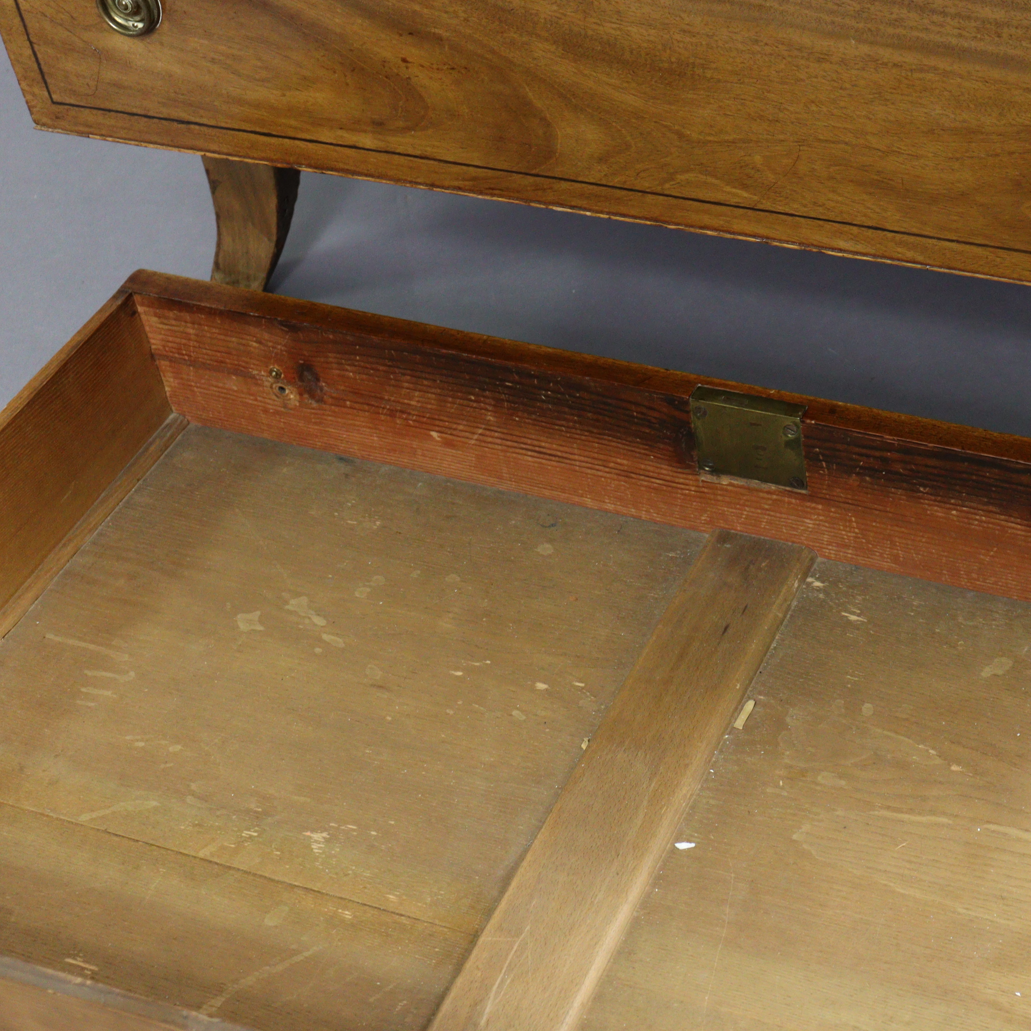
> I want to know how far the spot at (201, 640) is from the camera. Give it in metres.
1.86
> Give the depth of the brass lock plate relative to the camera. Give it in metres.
1.82
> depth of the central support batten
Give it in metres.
1.72
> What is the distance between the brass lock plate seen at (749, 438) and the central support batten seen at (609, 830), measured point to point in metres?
0.26
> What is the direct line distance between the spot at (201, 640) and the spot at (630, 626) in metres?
0.27
